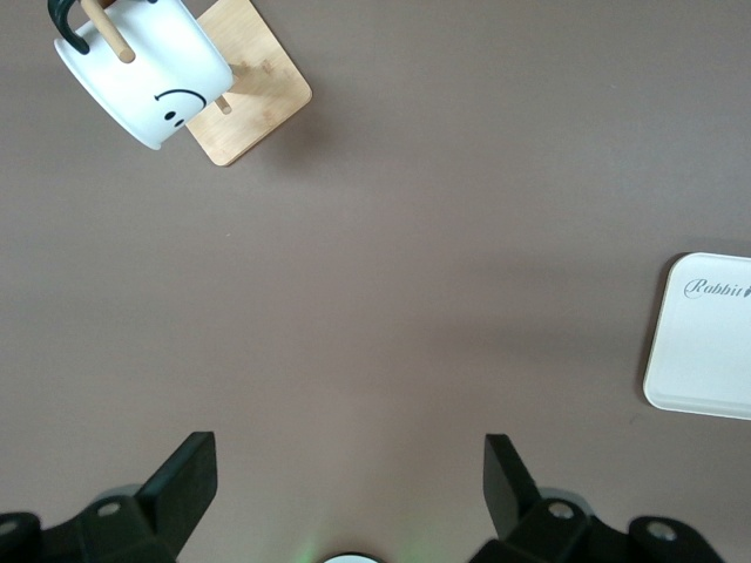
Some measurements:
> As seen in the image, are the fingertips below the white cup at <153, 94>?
yes
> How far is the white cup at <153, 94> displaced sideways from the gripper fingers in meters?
left by 0.152
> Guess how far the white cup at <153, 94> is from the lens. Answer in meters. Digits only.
0.323
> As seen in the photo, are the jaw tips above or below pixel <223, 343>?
below
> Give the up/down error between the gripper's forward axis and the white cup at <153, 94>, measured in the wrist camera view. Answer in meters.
up by 0.185
